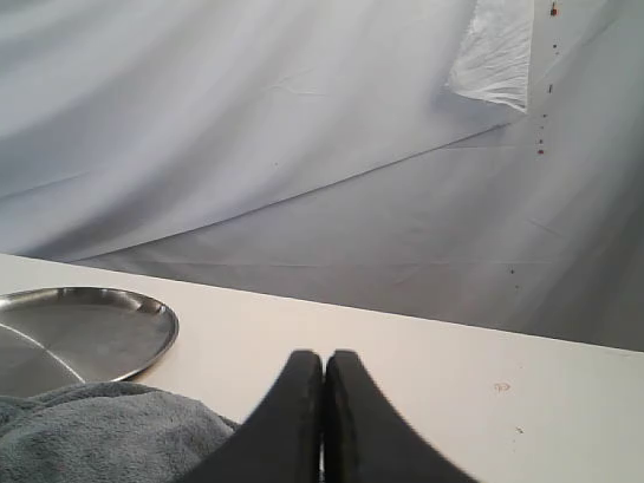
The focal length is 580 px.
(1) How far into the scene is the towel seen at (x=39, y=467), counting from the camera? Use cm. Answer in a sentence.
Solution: It's roughly 29.5cm from the lens.
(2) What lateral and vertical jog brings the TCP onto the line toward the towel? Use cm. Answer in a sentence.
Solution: The move is 13.8cm to the left and 12.7cm down.
